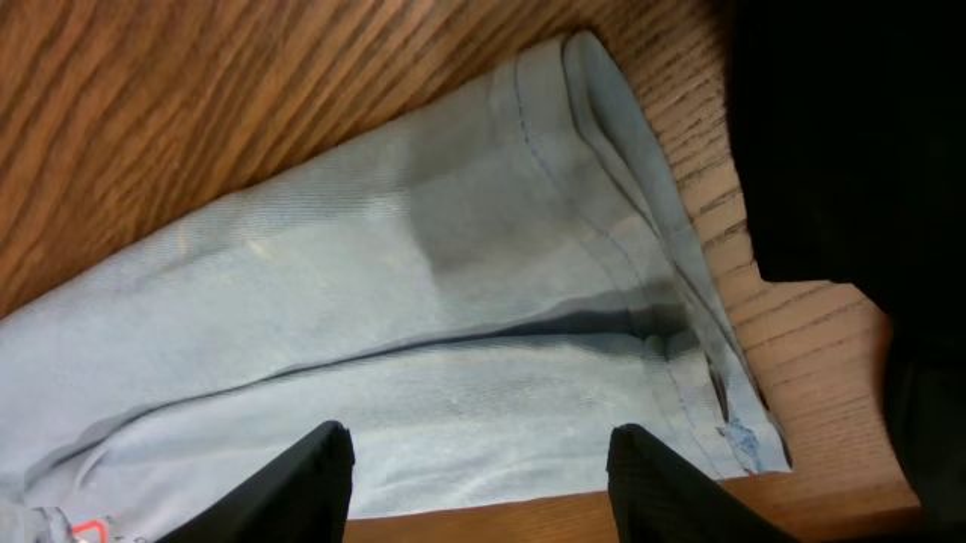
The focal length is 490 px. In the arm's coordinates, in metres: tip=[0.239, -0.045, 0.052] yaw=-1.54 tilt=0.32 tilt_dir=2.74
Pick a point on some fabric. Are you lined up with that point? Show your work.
Fabric: at (444, 293)
Where the gripper would land: (508, 259)
Error right in the image ≈ -0.018 m
Error up in the image ≈ -0.015 m
Image right, in the arm's axes = (cos(yaw), sin(yaw)) = (cos(-1.54), sin(-1.54)) = (0.031, -1.000)
Image up, in the arm's axes = (-sin(yaw), cos(yaw)) = (1.000, 0.031)
Move = error right · image right + error up · image up = -0.018 · (0.031, -1.000) + (-0.015) · (1.000, 0.031) = (-0.016, 0.018) m
Goal = tip + move = (0.239, -0.045) + (-0.016, 0.018) = (0.223, -0.027) m
Distance to move = √((-0.016)² + 0.018²) = 0.024 m
Lined up (within 0.02 m)? 0.024 ≥ 0.02, so no
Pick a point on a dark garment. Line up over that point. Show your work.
Dark garment: at (873, 202)
Where the gripper would land: (508, 259)
Error right in the image ≈ 0.065 m
Error up in the image ≈ 0.042 m
Image right, in the arm's axes = (cos(yaw), sin(yaw)) = (cos(-1.54), sin(-1.54)) = (0.031, -1.000)
Image up, in the arm's axes = (-sin(yaw), cos(yaw)) = (1.000, 0.031)
Move = error right · image right + error up · image up = 0.065 · (0.031, -1.000) + 0.042 · (1.000, 0.031) = (0.044, -0.064) m
Goal = tip + move = (0.239, -0.045) + (0.044, -0.064) = (0.283, -0.109) m
Distance to move = √(0.044² + (-0.064)²) = 0.078 m
Lined up before the move (within 0.02 m)? 0.078 ≥ 0.02, so no
